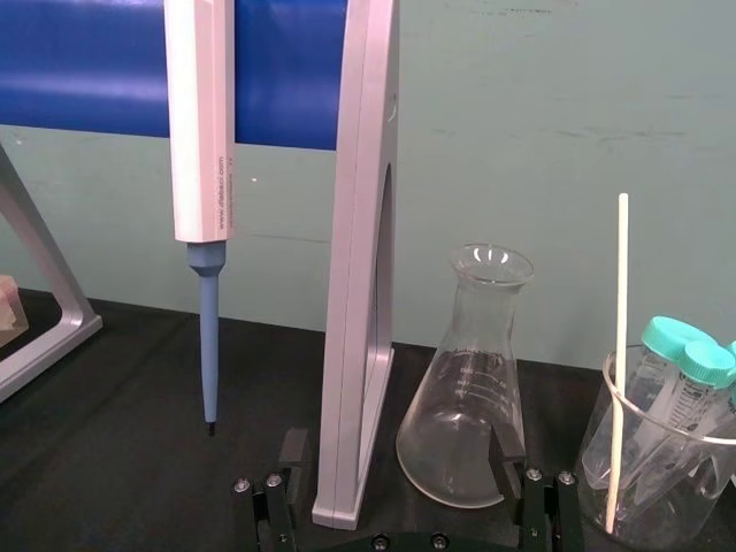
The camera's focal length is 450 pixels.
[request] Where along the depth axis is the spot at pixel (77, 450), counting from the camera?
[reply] about 0.304 meters
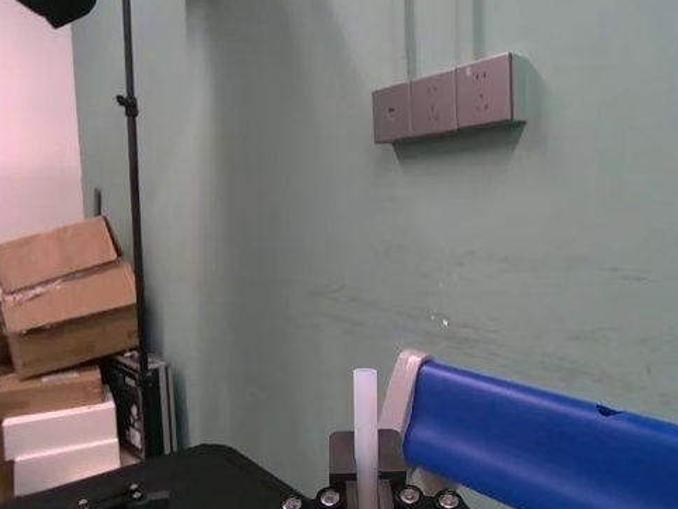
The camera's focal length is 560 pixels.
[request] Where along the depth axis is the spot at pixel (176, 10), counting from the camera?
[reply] about 1.521 meters
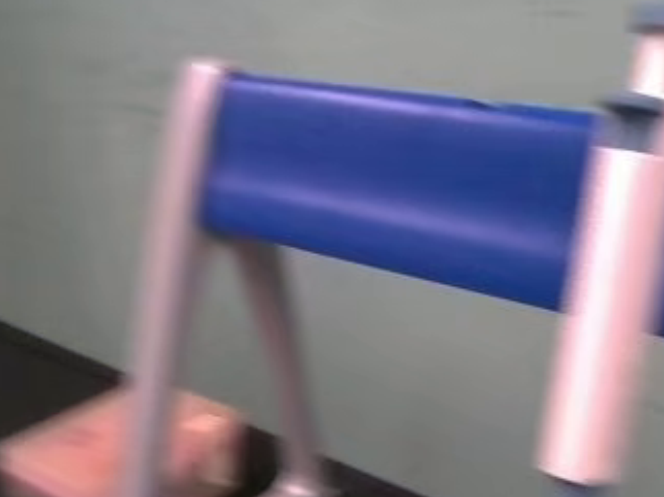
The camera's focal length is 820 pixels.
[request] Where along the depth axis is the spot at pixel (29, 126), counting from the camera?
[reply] about 1.182 meters
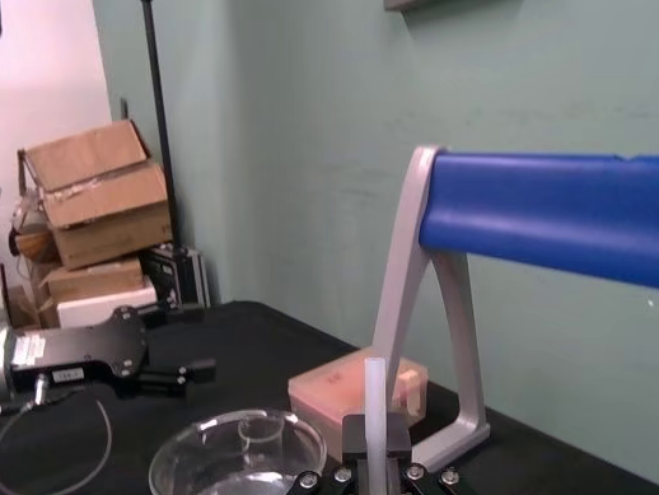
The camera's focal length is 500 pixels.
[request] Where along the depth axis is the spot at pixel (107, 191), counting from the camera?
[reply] about 1.690 meters
